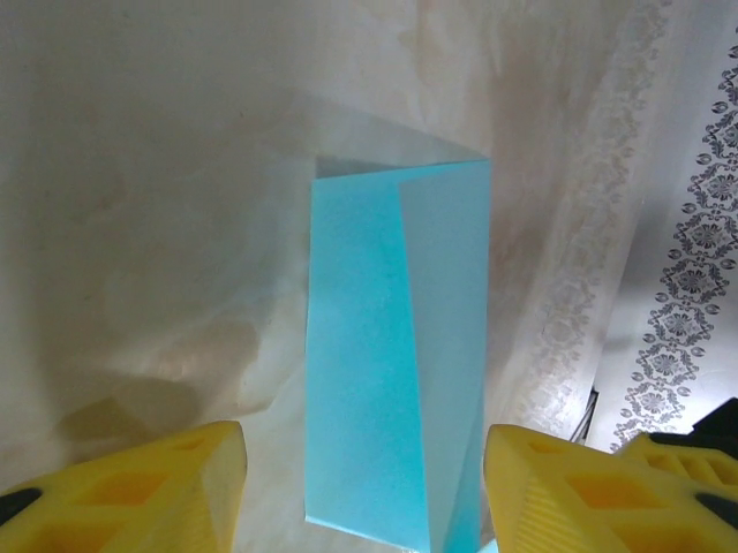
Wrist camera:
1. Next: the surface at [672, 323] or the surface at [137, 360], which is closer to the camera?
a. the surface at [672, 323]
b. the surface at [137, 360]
b.
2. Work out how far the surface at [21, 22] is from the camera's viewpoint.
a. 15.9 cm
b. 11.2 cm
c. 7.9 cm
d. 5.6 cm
d.
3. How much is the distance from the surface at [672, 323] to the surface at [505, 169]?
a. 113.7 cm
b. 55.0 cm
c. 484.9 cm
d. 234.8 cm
b.
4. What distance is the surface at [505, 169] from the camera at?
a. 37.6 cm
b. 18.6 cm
b.
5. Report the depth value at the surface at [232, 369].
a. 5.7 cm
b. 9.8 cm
b.
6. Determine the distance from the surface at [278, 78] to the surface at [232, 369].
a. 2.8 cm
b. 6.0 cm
b.
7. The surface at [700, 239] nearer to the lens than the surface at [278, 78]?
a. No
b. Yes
a.
